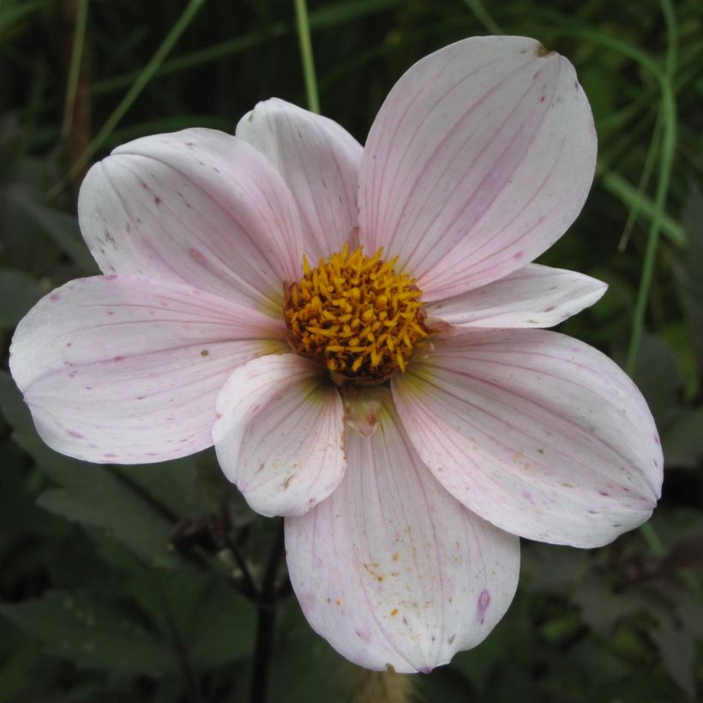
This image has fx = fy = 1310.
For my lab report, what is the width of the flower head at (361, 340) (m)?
0.093 metres
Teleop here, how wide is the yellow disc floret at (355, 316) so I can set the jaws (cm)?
2.0 centimetres
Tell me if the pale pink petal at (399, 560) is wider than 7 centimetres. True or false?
False
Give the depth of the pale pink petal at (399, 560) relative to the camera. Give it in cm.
17.8 centimetres
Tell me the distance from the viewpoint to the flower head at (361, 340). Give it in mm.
192 millimetres
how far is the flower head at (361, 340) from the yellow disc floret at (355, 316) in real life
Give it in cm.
0.4 centimetres
